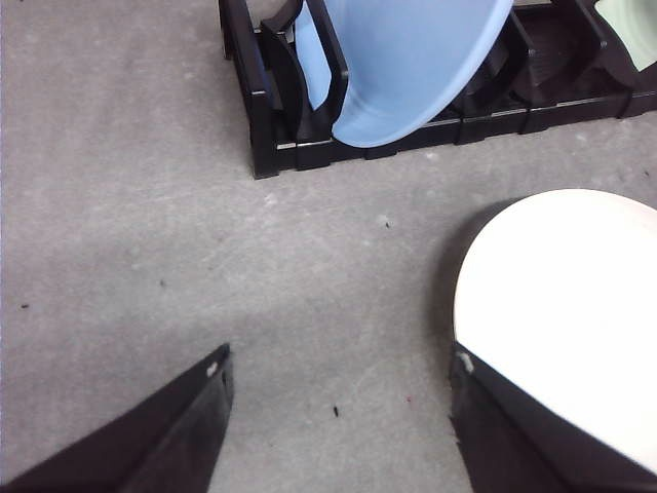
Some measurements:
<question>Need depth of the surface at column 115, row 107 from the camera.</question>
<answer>The surface at column 115, row 107 sits about 324 millimetres away.</answer>
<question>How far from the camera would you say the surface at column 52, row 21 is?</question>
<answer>Approximately 348 millimetres.</answer>
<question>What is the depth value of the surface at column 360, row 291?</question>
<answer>It's roughly 294 millimetres from the lens.</answer>
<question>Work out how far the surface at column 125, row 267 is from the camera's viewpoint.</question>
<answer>The camera is 278 millimetres from the surface at column 125, row 267.</answer>
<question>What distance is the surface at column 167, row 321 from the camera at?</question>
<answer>269 millimetres.</answer>
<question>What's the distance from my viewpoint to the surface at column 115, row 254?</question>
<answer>Roughly 281 millimetres from the viewpoint.</answer>
